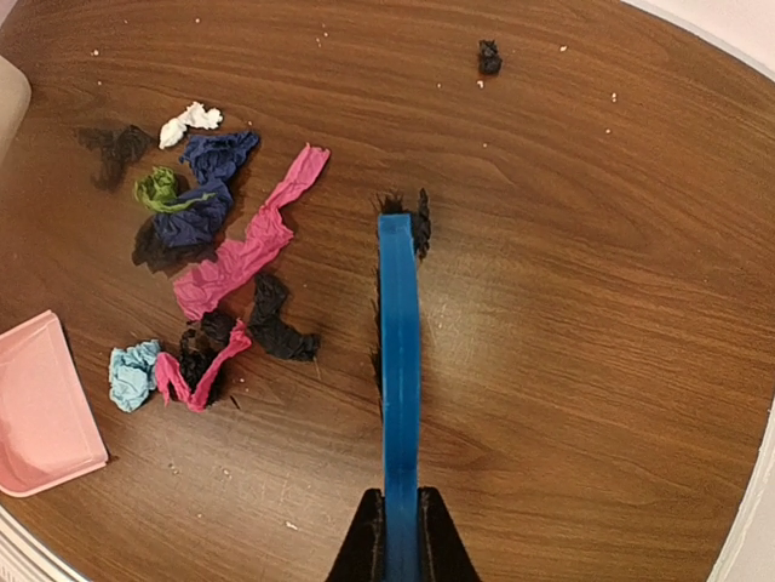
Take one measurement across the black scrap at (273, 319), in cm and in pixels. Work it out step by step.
Real size ≈ 5.4 cm
Edge pixels: (255, 293), (301, 360)
Size in the image = √((301 - 255)² + (360 - 293)²) = 81 px
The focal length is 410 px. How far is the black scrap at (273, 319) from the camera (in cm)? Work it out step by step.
Distance from the camera = focal length × real size / size in the image = 410 × 5.4 / 81 = 27.3 cm
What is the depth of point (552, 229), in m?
0.270
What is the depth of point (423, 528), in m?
0.075
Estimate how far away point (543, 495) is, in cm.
25.1
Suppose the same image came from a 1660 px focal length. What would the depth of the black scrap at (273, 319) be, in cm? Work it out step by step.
Distance from the camera = focal length × real size / size in the image = 1660 × 5.4 / 81 = 110.7 cm
